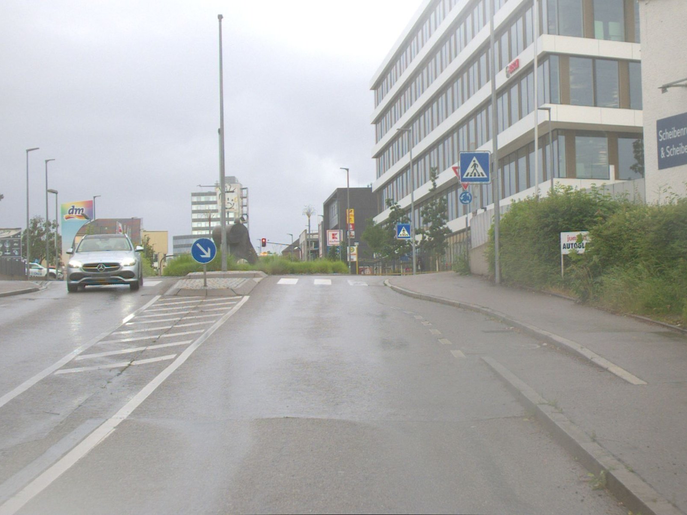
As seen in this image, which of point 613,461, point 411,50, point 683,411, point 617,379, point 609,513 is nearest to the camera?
point 609,513

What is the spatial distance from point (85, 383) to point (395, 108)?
22.6m

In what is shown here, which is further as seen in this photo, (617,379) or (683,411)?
(617,379)

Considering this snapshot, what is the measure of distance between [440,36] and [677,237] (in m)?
15.1

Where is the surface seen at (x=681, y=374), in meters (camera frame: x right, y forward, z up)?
(3.12, 13.59, -1.08)

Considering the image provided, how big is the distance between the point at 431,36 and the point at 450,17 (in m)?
0.66

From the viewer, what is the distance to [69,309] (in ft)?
92.7

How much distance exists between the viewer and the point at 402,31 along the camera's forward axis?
36310 mm

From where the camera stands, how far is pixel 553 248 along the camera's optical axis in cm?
3112

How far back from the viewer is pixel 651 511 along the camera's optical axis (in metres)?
7.52

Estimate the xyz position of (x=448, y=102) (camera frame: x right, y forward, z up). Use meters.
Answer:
(2.62, 36.60, 3.83)

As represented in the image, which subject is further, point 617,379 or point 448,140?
point 448,140

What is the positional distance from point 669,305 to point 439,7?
16688 mm

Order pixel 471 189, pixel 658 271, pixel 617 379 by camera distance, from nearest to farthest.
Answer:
pixel 617 379
pixel 658 271
pixel 471 189

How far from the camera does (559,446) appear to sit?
1054cm

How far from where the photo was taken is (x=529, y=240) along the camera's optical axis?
34051 millimetres

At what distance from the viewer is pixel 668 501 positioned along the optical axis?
7706 millimetres

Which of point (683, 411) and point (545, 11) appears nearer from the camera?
point (683, 411)

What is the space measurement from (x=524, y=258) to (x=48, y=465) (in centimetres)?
2537

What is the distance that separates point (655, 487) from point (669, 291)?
1384 cm

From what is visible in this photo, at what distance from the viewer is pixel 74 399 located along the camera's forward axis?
526 inches

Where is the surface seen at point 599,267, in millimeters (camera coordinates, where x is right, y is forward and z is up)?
(4447, 25561, -164)

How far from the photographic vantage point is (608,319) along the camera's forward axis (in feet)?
70.0
